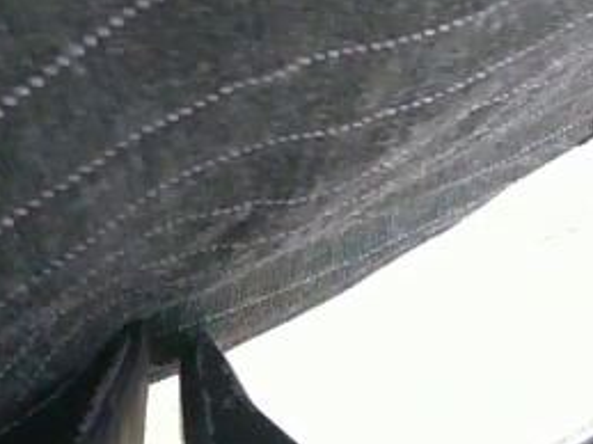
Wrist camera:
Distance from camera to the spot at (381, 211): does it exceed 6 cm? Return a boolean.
true
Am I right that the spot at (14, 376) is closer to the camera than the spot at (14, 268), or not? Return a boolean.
false
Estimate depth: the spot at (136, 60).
Roughly 8 cm from the viewpoint.
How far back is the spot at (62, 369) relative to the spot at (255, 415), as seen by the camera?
Roughly 3 cm farther from the camera.
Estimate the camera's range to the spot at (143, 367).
It's 14 cm away.
